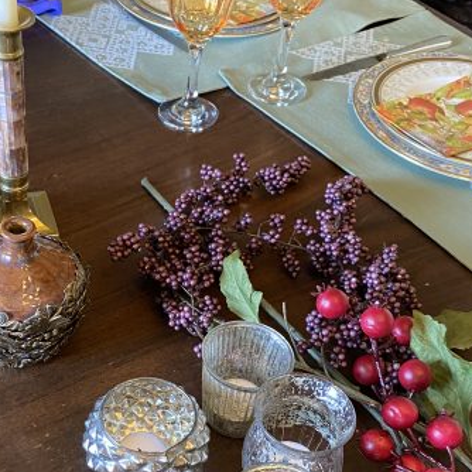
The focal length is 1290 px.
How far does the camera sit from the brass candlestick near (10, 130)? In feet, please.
3.4 feet

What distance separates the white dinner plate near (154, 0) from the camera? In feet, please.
4.8 feet

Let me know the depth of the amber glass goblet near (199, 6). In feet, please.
4.0 feet

